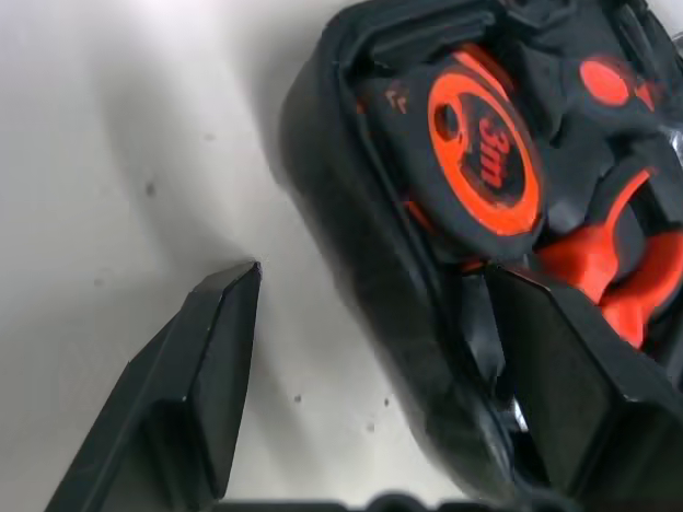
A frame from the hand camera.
nearest pick (point (647, 81), point (22, 32)) = Point (22, 32).
less depth (point (537, 109) vs point (208, 172)) = Point (208, 172).
point (429, 143) range from camera = 3.9 in.
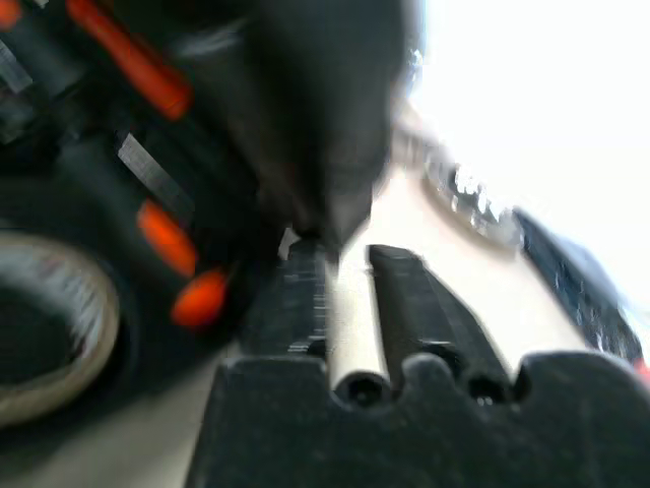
nearest pick (point (276, 99), point (78, 141)) = Point (276, 99).
less depth (point (599, 95) vs point (98, 373)) = Point (98, 373).
point (326, 454) range from camera = 1.9 in.
